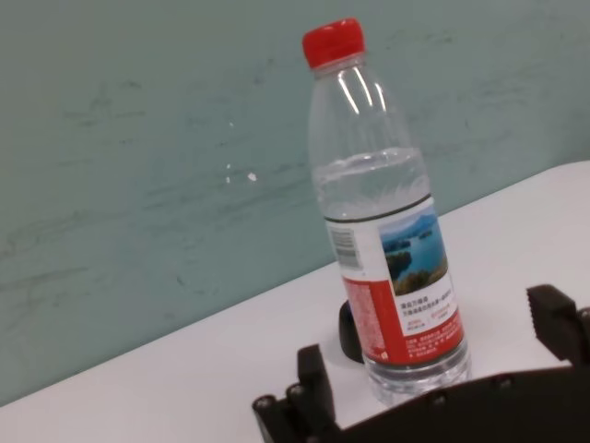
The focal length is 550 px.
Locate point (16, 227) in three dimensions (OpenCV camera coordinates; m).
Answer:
(-0.250, -0.004, 0.489)

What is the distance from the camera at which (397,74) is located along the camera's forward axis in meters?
0.647

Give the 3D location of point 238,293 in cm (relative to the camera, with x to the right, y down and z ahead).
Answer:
(-6.8, 6.5, 59.0)

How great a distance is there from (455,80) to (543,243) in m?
0.253

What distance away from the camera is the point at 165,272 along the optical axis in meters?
0.553

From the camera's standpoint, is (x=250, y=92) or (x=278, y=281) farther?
(x=278, y=281)

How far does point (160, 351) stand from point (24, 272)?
0.457 ft

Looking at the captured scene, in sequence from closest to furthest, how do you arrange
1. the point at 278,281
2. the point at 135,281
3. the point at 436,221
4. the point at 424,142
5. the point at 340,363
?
1. the point at 436,221
2. the point at 340,363
3. the point at 135,281
4. the point at 278,281
5. the point at 424,142

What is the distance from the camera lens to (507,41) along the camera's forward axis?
2.348 ft

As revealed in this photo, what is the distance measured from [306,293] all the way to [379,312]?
0.860ft

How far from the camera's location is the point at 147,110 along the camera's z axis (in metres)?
0.526

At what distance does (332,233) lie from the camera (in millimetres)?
315

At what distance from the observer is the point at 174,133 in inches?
21.28

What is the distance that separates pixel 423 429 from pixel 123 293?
452 mm

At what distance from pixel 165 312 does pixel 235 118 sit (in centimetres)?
20.8

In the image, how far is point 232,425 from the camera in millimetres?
372

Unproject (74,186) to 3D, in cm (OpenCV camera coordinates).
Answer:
(-20.6, -4.1, 50.6)

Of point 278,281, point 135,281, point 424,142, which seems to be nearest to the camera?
point 135,281

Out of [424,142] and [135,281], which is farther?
[424,142]

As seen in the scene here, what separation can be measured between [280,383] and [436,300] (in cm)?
15.5

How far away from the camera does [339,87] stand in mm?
294

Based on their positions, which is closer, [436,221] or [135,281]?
[436,221]

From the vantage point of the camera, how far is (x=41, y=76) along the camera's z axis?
48.3 centimetres
